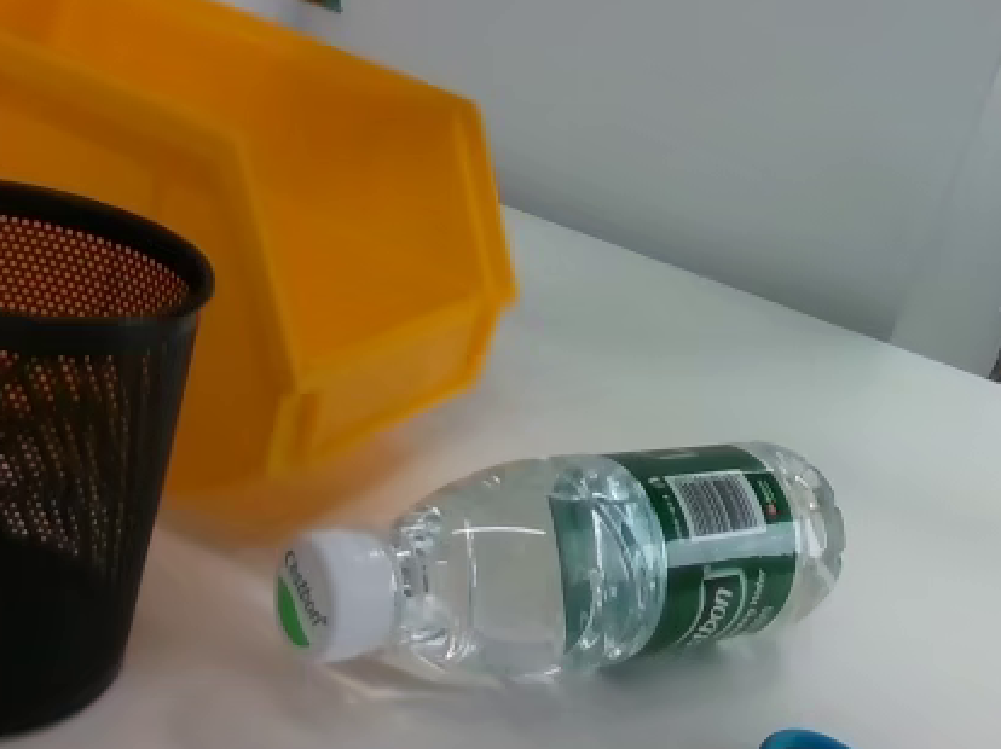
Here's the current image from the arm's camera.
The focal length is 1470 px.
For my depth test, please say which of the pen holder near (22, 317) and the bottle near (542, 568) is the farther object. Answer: The bottle.
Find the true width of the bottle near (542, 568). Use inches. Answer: 2.3 inches.
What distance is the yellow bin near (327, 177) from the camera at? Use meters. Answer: 0.530 meters.
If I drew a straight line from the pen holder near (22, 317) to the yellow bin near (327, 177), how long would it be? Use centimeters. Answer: 24.6 centimeters.
